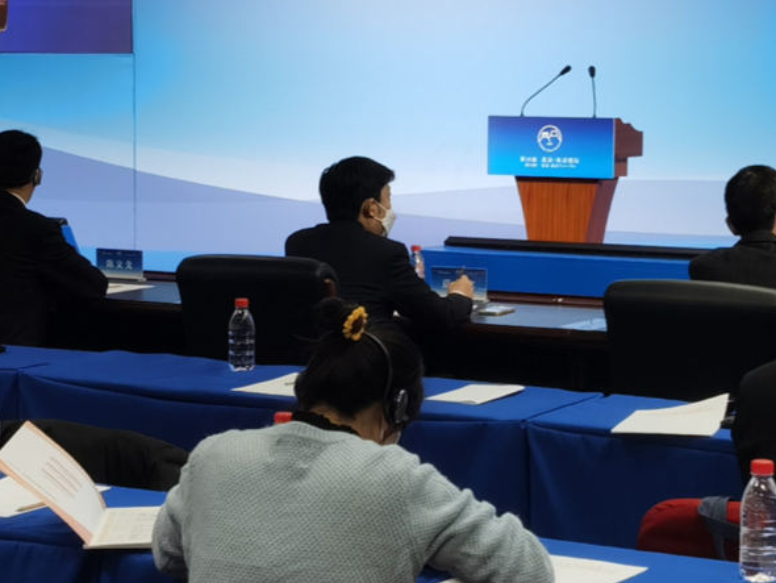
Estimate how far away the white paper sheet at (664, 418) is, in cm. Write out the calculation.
Edge pixels: (611, 431), (727, 410)
Real size ≈ 22.8 cm
Apparent size = √((727 − 611)² + (431 − 410)²) = 118 px
Focal length ≈ 1620 px
Depth = focal length × real size / apparent size = 1620 × 22.8 / 118 = 313.0 cm
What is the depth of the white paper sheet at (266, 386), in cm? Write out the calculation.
Edge pixels: (231, 389), (294, 396)
Real size ≈ 13.9 cm
Apparent size = √((294 − 231)² + (396 − 389)²) = 63 px
Depth = focal length × real size / apparent size = 1620 × 13.9 / 63 = 357.4 cm
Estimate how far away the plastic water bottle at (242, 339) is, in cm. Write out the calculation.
Edge pixels: (241, 297), (241, 371)
Real size ≈ 18.9 cm
Apparent size = 371 − 297 = 74 px
Depth = focal length × real size / apparent size = 1620 × 18.9 / 74 = 413.8 cm
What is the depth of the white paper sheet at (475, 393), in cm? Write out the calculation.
Edge pixels: (427, 400), (524, 389)
Real size ≈ 21.4 cm
Apparent size = √((524 − 427)² + (400 − 389)²) = 98 px
Depth = focal length × real size / apparent size = 1620 × 21.4 / 98 = 353.8 cm
